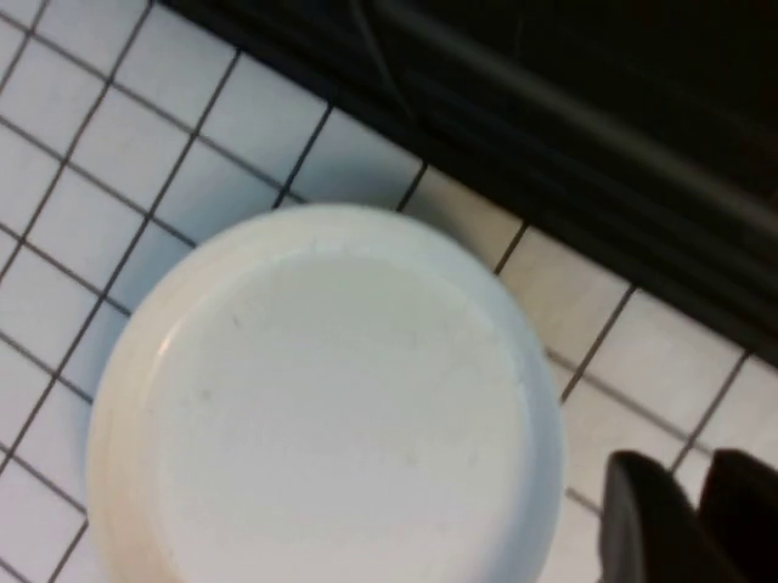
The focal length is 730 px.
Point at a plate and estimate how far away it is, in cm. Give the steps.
Position in the image: (327, 401)
Opposite edges: (96, 393), (554, 393)
Size in the image = 554 - 96 = 458 px
Real size ≈ 19.8 cm
Depth = focal length * real size / size in the image = 730 * 19.8 / 458 = 31.6 cm
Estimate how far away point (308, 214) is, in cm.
30.6
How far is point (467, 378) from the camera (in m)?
0.311
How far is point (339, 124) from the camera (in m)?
0.334
